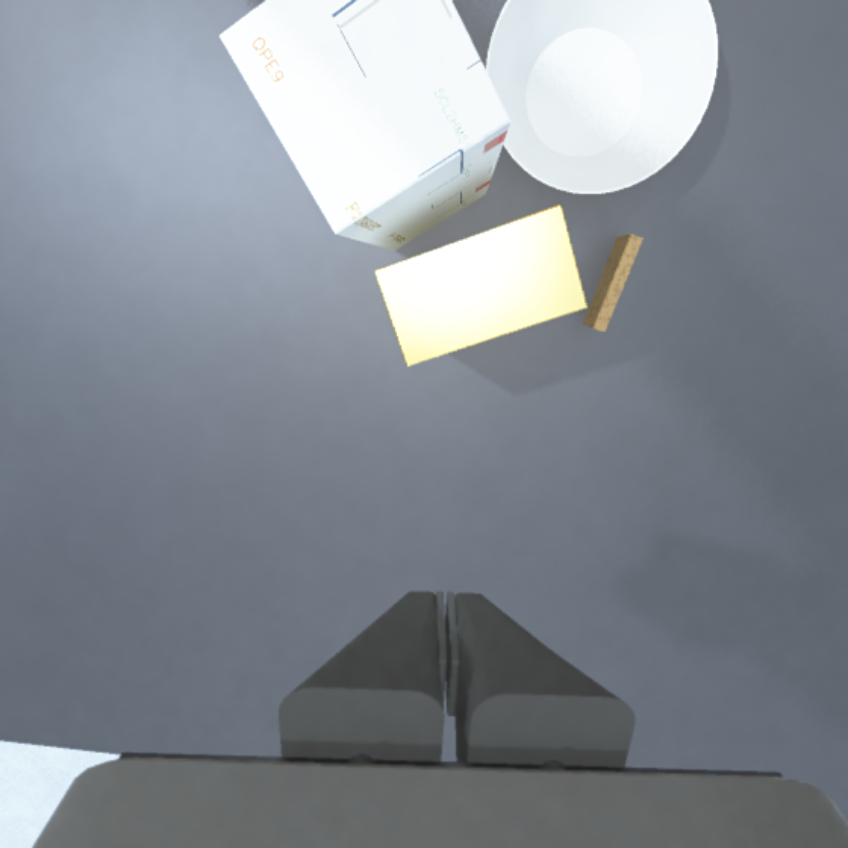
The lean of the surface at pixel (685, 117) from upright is 30°.
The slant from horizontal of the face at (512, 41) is 57°.
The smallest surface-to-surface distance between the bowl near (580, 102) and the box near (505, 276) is 1.8 cm.
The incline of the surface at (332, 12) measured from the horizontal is 0°.
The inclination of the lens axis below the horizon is 74°.
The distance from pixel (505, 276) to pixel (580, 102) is 15.9 cm.
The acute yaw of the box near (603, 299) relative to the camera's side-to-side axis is 72°.
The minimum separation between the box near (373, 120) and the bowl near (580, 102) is 1.7 cm.
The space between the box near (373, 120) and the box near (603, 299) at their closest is 8.9 cm.
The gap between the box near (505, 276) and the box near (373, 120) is 1.3 cm.
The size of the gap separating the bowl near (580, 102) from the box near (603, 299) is 2.9 cm.
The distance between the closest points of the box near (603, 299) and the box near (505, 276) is 2.8 cm.
